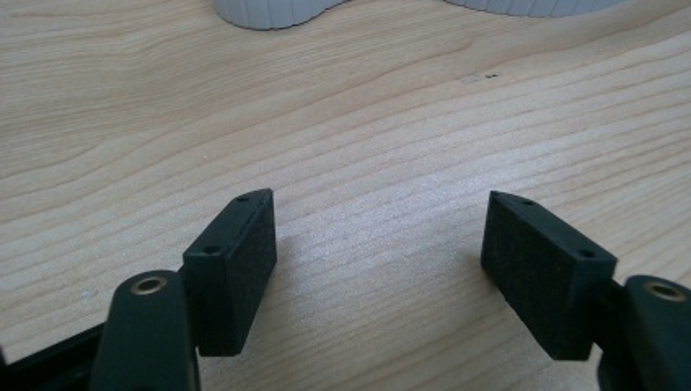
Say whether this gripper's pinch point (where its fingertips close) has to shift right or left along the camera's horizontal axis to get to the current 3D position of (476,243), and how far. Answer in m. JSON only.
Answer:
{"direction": "right", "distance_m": 0.031}

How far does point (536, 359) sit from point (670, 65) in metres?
0.143

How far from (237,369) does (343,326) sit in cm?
3.0

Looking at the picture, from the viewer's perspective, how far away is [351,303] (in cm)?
10.0

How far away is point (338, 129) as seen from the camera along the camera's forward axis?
0.131 meters

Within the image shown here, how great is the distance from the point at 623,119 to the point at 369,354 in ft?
0.427

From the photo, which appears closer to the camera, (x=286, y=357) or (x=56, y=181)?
(x=286, y=357)

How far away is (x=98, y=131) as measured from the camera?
13.0 cm

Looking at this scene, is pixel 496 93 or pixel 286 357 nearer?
pixel 286 357

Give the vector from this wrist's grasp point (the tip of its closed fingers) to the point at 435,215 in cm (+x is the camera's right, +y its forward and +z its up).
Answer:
(1.9, 0.0, 0.1)

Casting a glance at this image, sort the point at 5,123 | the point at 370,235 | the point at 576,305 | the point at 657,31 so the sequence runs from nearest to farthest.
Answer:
the point at 576,305
the point at 370,235
the point at 5,123
the point at 657,31

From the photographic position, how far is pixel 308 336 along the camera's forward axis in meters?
0.096

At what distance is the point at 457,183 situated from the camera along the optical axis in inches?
4.73

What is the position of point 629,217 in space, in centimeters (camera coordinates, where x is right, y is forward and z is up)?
(9.2, 11.4, -0.7)

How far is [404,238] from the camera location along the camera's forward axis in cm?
11.0

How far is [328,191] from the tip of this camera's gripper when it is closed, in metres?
0.018

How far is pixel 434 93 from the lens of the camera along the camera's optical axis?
0.462 ft

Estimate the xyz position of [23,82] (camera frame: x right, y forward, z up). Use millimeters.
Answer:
(-131, 143, 46)

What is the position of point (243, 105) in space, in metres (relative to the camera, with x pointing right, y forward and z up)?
(-0.040, 0.137, 0.035)

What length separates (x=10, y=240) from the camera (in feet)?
0.357

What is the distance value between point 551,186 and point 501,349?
5.8 centimetres

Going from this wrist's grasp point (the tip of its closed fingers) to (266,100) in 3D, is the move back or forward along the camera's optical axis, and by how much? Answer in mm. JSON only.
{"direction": "forward", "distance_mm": 25}

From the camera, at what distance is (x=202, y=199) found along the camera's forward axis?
0.117 meters

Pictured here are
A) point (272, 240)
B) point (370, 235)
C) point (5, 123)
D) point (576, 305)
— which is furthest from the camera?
point (5, 123)

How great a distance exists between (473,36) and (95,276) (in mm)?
172

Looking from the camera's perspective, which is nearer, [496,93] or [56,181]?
[56,181]

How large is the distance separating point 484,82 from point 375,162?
0.061 m
